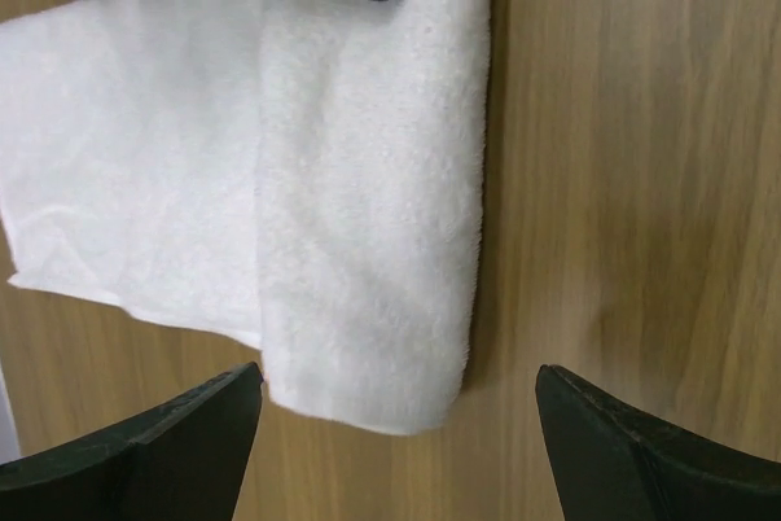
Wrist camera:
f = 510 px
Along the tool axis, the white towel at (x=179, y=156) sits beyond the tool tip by 16 cm.
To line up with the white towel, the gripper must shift left.
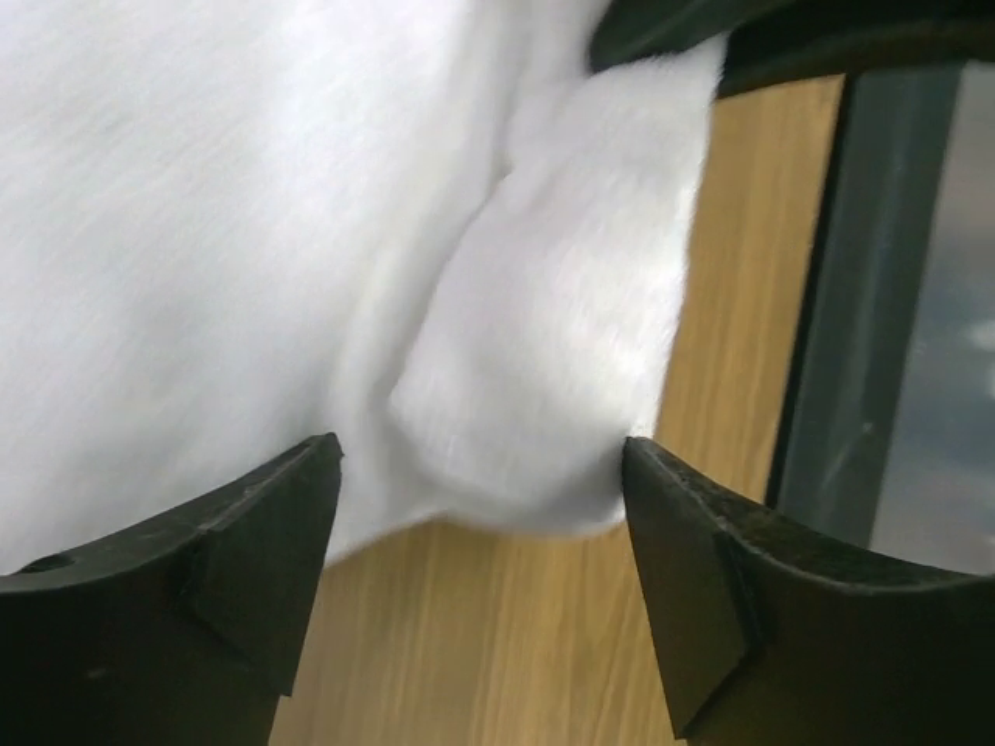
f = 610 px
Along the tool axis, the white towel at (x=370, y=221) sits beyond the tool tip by 5 cm.
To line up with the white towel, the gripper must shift left.
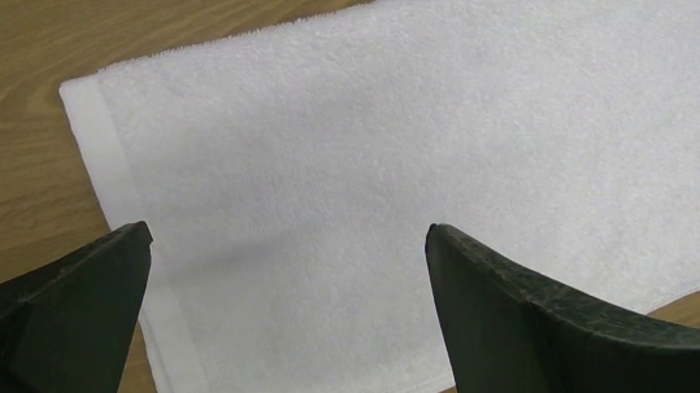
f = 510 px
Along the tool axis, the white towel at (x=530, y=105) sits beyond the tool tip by 9 cm.
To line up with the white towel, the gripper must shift right.
